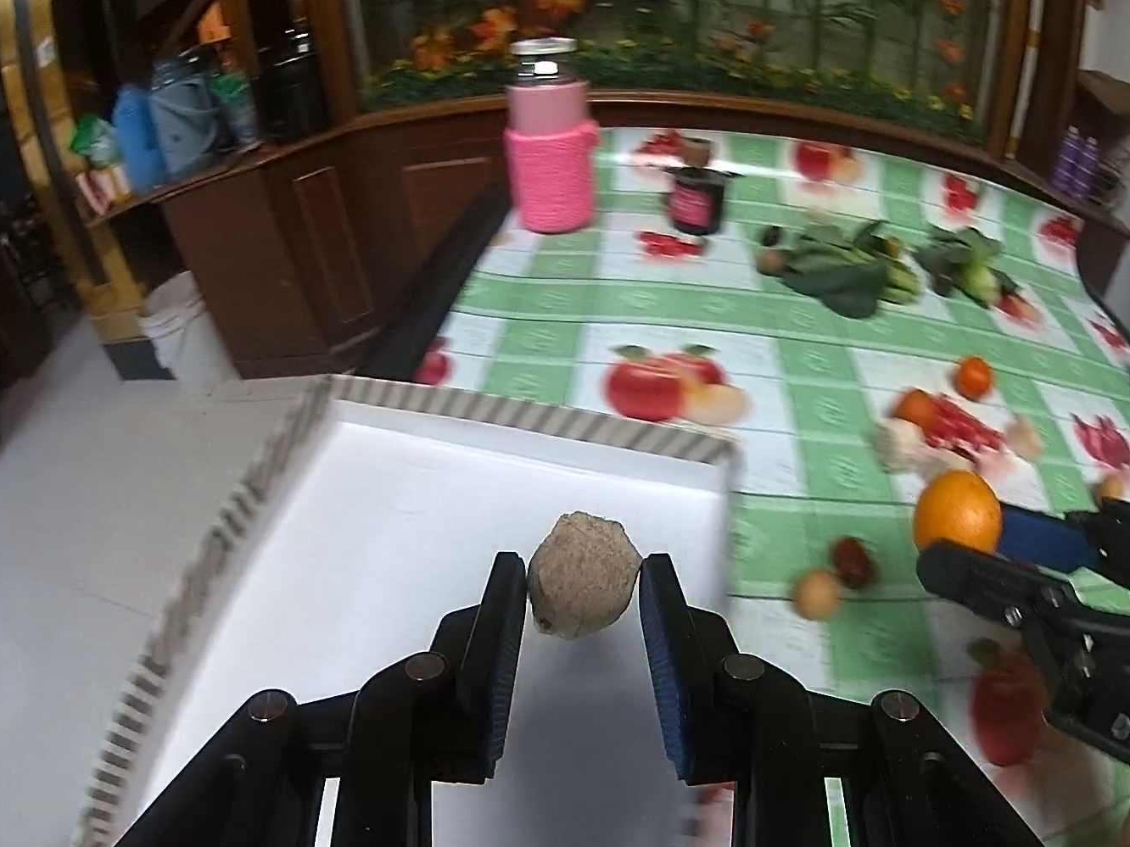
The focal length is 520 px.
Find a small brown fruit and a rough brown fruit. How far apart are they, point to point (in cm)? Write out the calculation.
Small brown fruit: at (815, 595), depth ~ 20.3 cm
Rough brown fruit: at (584, 575), depth ~ 11.5 cm
Gap across the image ~ 10.7 cm
Depth gap = 20.3 - 11.5 = 8.8 cm
Total distance = sqrt(gap across the image**2 + depth gap**2) = sqrt(10.7**2 + 8.8**2) = 13.9 cm
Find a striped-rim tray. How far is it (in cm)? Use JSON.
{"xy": [518, 414], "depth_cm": 26.1}
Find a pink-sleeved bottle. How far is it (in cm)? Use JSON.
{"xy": [550, 147], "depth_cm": 39.7}
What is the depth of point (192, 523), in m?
1.149
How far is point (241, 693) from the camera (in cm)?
17.6
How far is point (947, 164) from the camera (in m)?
0.982
